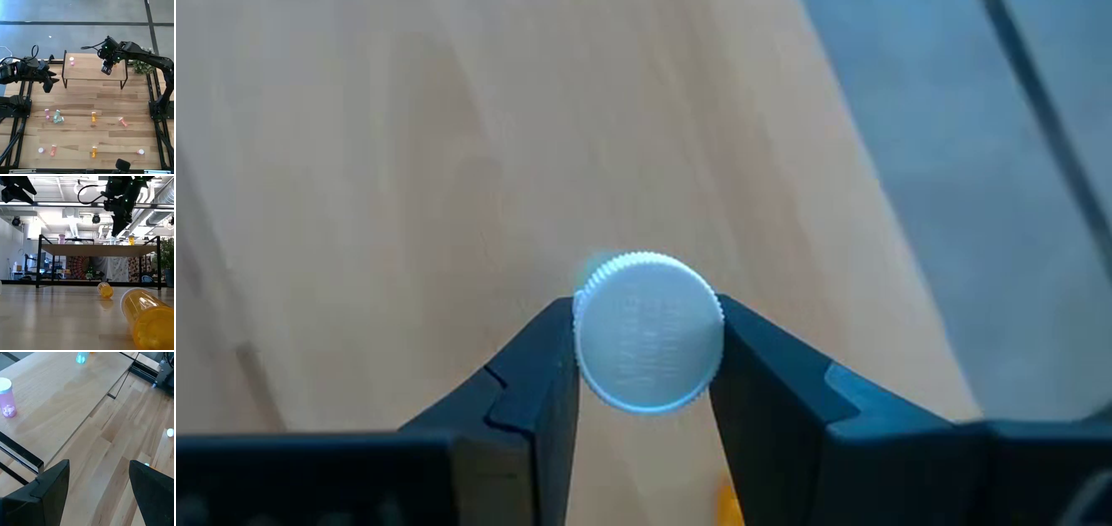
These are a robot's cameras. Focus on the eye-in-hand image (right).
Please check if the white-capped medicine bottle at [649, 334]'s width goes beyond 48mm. no
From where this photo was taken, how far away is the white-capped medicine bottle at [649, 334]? 0.092m
